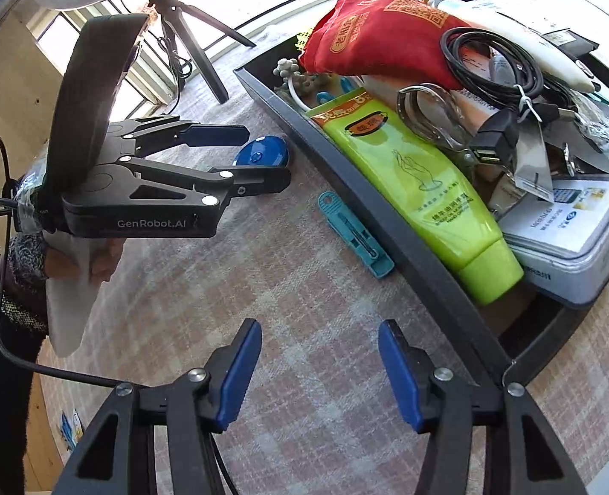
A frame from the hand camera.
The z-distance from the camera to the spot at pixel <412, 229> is 103 millimeters.
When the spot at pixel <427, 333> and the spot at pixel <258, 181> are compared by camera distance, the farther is the spot at pixel <258, 181>.
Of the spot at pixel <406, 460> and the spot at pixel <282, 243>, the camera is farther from the spot at pixel <282, 243>.
